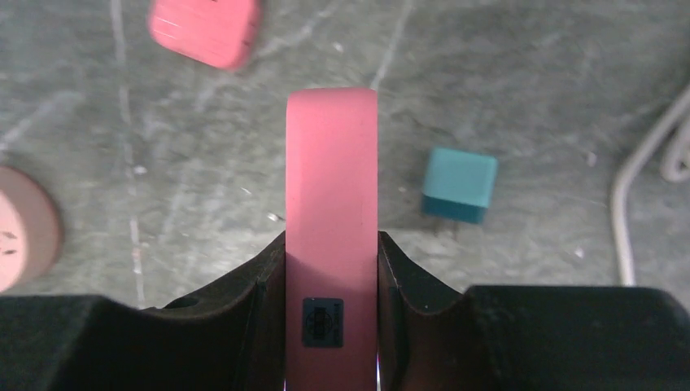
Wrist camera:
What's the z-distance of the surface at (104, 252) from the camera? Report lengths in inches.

11.4

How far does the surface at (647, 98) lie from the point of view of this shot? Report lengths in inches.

9.0

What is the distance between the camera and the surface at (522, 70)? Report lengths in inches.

9.2

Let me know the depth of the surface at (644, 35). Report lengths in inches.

8.7

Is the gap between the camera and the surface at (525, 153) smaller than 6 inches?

no

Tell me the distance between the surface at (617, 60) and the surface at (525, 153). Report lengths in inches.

3.2

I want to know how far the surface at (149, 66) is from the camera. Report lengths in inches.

10.1

